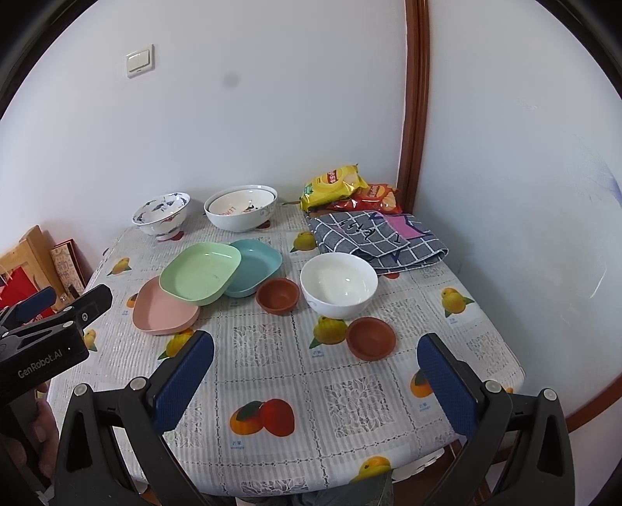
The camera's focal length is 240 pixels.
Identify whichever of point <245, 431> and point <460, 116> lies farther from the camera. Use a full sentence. Depth comparison of point <245, 431> and point <460, 116>: the farther is point <460, 116>.
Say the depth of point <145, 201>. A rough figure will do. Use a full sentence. The range from the camera to point <145, 201> is 60 cm.
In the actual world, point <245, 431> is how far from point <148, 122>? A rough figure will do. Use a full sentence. As the crow flies, point <245, 431> to point <148, 122> is 77 cm.
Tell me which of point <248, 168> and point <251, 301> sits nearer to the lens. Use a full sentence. For point <248, 168> versus point <251, 301>, closer to the camera is point <251, 301>.
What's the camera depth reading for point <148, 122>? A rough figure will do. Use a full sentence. Point <148, 122> is at a depth of 47 cm.
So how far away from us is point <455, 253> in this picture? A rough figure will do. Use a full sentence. From the viewpoint of this photo, point <455, 253> is 61 cm away.
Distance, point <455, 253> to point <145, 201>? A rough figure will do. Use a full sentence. Point <145, 201> lies at a distance from point <455, 253> of about 96 cm.
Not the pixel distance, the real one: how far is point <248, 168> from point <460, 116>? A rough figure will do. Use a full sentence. The segment joining point <248, 168> and point <460, 116> has a length of 62 cm.
